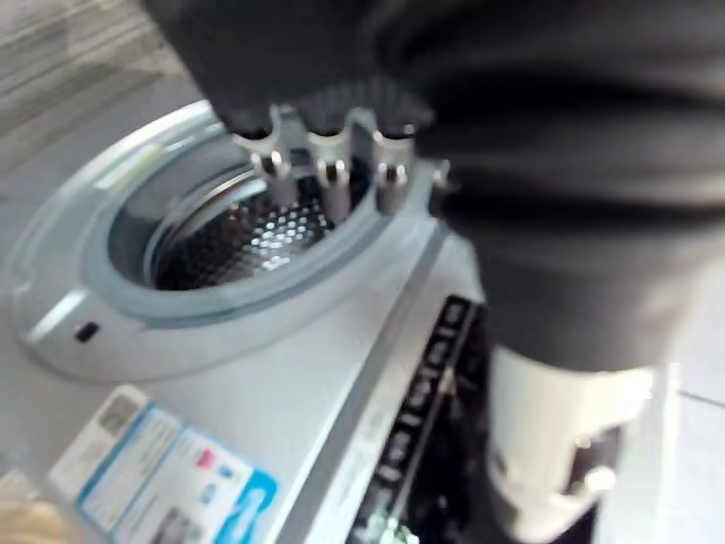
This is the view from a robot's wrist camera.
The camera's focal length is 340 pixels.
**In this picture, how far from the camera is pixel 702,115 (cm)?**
3.6

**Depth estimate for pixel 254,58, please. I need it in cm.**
6.9

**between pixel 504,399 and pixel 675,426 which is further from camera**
pixel 675,426

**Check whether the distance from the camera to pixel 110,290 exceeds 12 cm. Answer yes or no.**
yes

